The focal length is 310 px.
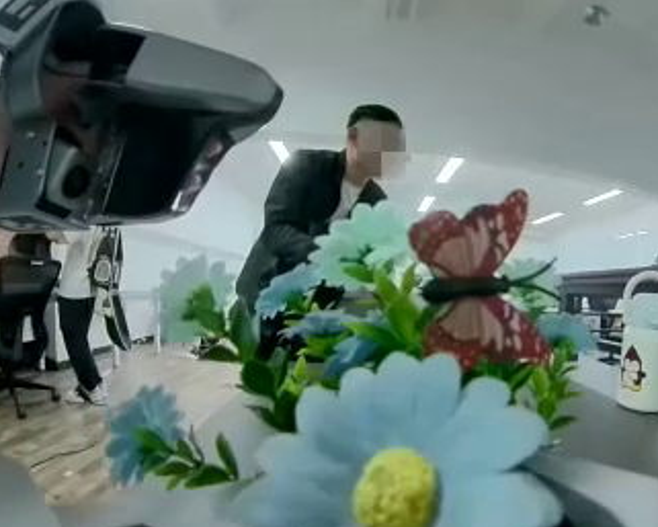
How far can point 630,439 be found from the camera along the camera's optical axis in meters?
0.216

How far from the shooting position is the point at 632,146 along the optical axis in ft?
6.933

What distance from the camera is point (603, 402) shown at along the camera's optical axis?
345 millimetres

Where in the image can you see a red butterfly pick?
(474, 275)

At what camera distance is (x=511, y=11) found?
2.122 meters

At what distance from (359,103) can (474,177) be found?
3.169m

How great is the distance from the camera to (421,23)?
243.5cm

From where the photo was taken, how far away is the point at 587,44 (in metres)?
2.054

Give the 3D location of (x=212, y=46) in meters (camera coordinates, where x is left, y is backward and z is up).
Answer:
(1.224, -2.773, 2.019)

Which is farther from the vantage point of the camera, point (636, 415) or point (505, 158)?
point (505, 158)

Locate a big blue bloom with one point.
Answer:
[394, 501]

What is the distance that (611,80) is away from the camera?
205.9cm

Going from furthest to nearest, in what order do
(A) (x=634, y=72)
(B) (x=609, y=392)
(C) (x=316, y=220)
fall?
(A) (x=634, y=72) > (C) (x=316, y=220) > (B) (x=609, y=392)

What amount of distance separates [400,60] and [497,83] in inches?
35.60

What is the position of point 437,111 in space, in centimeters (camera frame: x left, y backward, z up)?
(-87.7, -250.1, 136.5)

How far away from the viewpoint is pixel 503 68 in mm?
2332

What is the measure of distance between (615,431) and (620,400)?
0.111 m

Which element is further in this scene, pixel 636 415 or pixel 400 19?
pixel 400 19

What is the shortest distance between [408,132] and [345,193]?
1791mm
